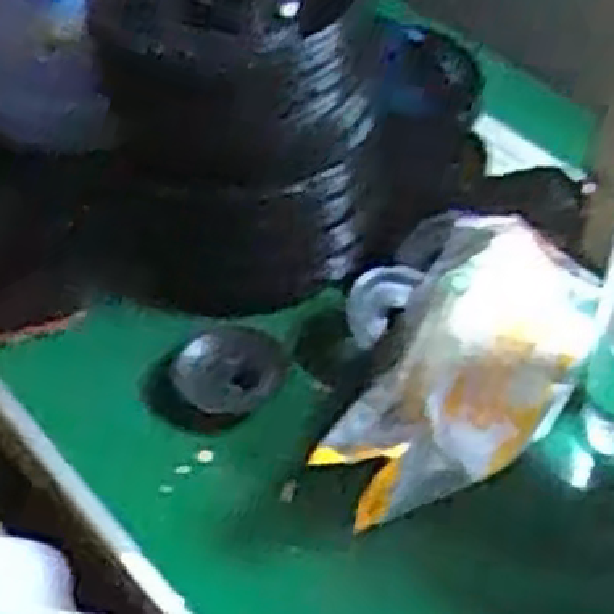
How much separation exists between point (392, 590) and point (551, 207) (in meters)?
0.285

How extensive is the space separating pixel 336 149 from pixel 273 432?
0.155 meters

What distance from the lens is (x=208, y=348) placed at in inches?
25.47

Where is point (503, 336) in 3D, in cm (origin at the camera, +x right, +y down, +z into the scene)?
(10.0, 1.5, 63.0)

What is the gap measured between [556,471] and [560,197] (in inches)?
8.21

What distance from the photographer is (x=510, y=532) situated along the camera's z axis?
1.986 ft

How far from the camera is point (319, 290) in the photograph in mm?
708

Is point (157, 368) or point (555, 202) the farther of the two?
point (555, 202)

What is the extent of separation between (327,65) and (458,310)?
0.139 metres

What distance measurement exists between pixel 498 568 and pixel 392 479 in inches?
2.93

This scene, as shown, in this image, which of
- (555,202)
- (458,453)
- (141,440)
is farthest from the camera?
(555,202)

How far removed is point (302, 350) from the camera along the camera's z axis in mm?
667

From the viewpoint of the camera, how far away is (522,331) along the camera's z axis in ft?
2.085

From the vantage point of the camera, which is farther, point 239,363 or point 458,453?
point 239,363

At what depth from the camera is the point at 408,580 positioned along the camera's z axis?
594 mm

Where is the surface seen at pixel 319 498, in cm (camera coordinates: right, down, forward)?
(0.6, 9.5, 60.8)

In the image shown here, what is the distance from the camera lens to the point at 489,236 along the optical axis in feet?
2.161

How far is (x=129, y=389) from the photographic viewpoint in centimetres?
65.1

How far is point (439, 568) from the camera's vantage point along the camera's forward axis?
597mm

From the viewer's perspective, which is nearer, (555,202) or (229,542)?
(229,542)

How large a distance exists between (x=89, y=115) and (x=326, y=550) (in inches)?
12.05

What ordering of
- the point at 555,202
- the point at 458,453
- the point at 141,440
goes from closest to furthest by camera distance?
the point at 458,453
the point at 141,440
the point at 555,202

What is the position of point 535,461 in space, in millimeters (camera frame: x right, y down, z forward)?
(114, 78, 620)
